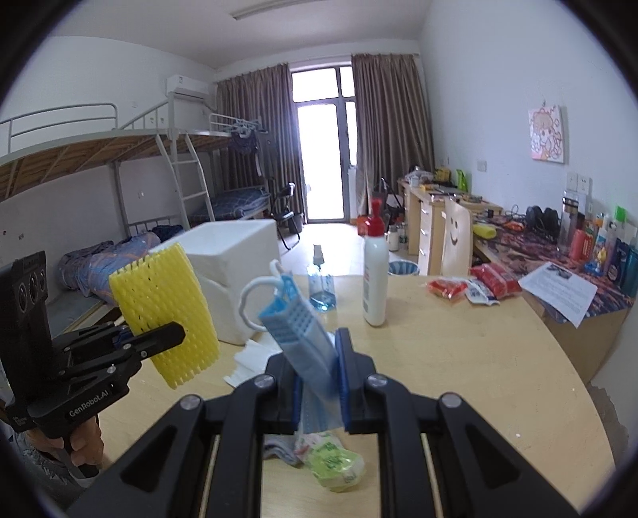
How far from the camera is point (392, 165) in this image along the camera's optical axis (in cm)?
317.2

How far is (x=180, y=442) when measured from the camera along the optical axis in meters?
0.043

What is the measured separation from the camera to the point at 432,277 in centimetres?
52.6

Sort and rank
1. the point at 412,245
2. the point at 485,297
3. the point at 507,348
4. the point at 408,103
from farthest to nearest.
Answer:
the point at 408,103
the point at 412,245
the point at 485,297
the point at 507,348

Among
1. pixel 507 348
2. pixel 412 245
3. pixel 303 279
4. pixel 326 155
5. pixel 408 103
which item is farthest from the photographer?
pixel 326 155

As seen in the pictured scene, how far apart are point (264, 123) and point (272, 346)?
381.2 centimetres

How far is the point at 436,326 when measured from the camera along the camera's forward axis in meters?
0.372

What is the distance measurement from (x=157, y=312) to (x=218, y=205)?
133.62 inches

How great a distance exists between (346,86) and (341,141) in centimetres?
95.2

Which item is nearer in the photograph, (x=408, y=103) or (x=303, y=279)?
(x=303, y=279)

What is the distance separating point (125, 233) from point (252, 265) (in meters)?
2.640

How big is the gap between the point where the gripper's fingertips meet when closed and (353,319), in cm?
29.5

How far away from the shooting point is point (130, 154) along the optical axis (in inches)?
66.78

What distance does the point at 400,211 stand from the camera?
2810mm

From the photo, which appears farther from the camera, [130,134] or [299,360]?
[130,134]

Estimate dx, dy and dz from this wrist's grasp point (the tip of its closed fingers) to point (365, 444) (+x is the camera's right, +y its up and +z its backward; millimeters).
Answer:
(48, -146, -79)

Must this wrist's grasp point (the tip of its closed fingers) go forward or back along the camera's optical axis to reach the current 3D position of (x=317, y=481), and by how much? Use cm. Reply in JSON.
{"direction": "forward", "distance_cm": 4.2}

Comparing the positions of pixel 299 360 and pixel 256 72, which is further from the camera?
pixel 256 72

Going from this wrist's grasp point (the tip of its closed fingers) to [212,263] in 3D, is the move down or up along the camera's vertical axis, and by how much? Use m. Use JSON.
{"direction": "up", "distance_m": 0.047}

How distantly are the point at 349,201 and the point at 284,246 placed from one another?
1.371m

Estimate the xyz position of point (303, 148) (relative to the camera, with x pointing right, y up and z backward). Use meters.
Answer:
(-0.253, 1.917, -3.482)

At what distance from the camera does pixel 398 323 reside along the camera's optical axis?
0.393 meters

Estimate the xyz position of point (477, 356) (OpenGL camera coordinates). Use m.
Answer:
(0.235, -0.127, -0.293)

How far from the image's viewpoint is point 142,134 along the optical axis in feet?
3.982

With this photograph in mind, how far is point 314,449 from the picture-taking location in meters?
0.175

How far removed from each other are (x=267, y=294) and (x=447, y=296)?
1.126ft

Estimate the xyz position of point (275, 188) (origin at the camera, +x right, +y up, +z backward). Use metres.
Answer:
(-0.679, 1.288, -3.617)
